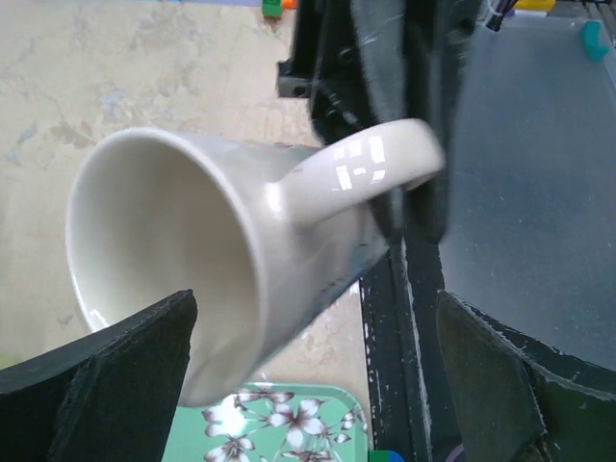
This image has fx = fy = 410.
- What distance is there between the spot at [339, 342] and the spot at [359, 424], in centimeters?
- Looks like 9.5cm.
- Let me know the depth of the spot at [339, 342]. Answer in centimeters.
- The depth is 50.1cm.
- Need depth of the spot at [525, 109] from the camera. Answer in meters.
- Its depth is about 0.677m.
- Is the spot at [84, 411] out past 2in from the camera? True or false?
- true
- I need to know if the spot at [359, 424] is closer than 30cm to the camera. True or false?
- false
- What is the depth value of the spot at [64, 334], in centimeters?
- Close to 48.4cm.
